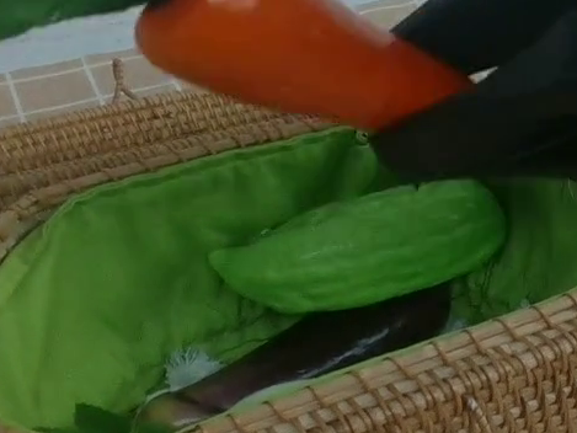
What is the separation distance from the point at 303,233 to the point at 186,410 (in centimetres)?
8.7

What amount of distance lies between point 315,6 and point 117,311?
9.35 inches

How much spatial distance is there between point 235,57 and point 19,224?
19.8 cm

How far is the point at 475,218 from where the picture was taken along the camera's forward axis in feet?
1.554

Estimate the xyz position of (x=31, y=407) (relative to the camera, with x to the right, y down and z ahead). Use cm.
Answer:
(-9.7, 7.3, 44.1)

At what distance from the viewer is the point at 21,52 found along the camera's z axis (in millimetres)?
766

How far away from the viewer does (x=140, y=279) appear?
0.485m

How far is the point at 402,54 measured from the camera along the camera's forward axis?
0.304 m

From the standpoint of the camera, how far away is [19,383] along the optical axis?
1.421 feet

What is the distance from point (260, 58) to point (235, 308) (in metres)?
0.249

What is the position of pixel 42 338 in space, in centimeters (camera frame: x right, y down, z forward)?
(-9.5, 4.8, 45.1)

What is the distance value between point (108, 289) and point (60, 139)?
160mm

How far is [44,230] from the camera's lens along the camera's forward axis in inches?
17.62

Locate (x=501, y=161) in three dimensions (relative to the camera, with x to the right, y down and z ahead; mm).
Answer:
(59, -15, 305)

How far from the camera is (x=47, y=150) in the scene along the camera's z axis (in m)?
0.605

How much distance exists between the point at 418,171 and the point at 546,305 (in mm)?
100

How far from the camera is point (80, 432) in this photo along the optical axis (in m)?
0.458

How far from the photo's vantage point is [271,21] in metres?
0.272

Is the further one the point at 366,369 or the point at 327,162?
the point at 327,162
